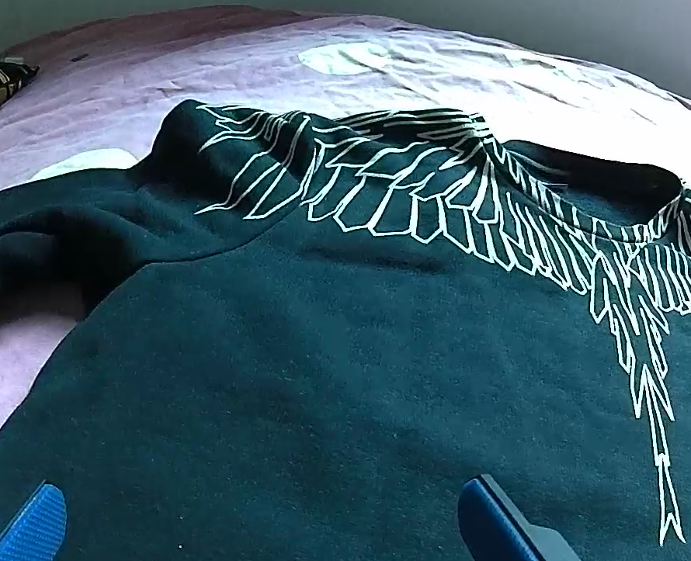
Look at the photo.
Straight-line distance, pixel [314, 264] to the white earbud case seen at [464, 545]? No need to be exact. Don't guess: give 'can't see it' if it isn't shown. can't see it
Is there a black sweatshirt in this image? yes
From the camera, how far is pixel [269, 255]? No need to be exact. around 237 millimetres
